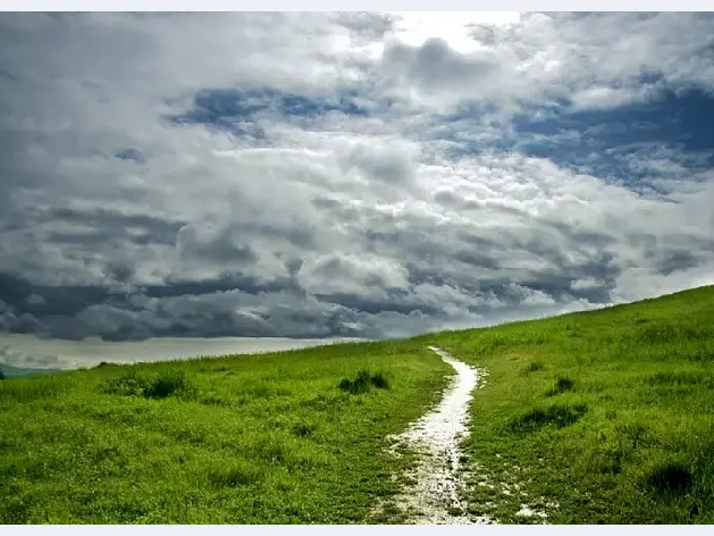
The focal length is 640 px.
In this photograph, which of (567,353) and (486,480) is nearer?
(486,480)

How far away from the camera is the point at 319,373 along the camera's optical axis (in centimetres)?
4317

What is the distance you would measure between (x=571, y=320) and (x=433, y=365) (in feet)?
91.0

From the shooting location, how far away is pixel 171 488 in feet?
57.4

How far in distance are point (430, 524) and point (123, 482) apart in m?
8.61

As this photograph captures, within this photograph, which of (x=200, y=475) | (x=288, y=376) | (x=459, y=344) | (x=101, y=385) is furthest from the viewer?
(x=459, y=344)

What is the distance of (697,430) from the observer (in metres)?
20.8

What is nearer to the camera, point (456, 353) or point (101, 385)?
point (101, 385)

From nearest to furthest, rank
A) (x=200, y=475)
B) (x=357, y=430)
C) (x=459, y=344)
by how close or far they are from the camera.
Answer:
(x=200, y=475)
(x=357, y=430)
(x=459, y=344)

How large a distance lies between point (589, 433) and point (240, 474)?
1166cm

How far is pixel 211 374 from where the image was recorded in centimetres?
4630

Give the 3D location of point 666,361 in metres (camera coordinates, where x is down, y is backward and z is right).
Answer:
(5.64, -39.03, 18.62)

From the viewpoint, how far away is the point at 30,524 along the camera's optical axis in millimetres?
15245

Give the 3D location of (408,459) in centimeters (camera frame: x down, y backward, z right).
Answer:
(632, -2119, 168)

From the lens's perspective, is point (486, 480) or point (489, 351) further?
point (489, 351)

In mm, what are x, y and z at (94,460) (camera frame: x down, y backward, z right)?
(6030, -19855, -8214)

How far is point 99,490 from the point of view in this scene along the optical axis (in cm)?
1723

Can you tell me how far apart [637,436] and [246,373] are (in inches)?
1191

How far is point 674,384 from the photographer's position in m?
30.9

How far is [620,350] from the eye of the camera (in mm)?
44703

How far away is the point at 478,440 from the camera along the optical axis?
23559 mm

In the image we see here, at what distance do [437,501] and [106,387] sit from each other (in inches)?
859

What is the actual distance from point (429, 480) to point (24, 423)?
15.6 metres
